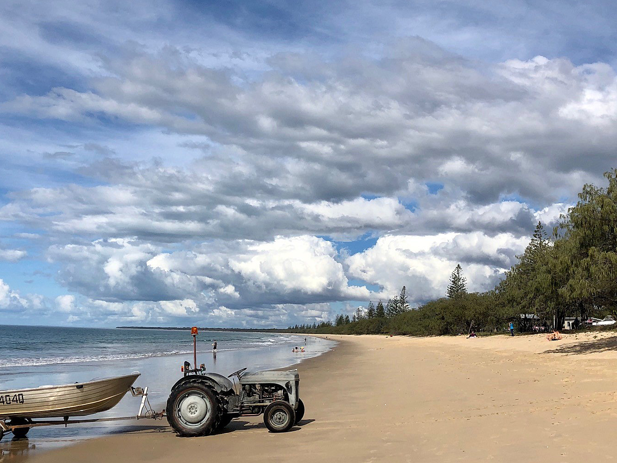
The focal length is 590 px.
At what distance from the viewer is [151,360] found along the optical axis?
4417cm

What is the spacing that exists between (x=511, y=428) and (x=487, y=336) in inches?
2124

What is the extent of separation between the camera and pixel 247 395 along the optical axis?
41.5 feet

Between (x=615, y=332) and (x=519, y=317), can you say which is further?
(x=519, y=317)

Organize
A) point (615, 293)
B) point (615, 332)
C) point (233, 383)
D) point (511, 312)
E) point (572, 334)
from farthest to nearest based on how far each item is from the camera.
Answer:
point (511, 312)
point (572, 334)
point (615, 332)
point (615, 293)
point (233, 383)

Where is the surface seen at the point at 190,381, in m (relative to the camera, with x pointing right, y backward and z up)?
(-2.42, -12.33, -3.08)

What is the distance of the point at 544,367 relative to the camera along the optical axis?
2209 cm

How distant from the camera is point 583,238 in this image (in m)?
25.8

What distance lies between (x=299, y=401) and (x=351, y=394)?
19.6 feet

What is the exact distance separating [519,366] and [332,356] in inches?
1003

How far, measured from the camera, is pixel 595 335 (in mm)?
39591

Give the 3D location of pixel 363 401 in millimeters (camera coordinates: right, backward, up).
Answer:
(1519, -16407, -4698)

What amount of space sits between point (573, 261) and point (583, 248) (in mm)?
831

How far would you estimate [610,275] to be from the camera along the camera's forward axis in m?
23.9

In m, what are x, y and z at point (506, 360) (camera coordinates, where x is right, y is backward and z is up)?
(9.07, -26.85, -5.91)

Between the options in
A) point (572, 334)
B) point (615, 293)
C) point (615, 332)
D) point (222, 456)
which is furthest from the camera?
point (572, 334)

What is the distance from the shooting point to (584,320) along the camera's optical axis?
2769 inches

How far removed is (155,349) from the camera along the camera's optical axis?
70108mm

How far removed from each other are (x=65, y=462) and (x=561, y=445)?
26.3 ft

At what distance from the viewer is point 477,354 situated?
3419cm

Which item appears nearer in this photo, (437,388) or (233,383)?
(233,383)

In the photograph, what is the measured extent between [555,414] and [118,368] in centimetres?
2814

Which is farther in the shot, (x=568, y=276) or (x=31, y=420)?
(x=568, y=276)
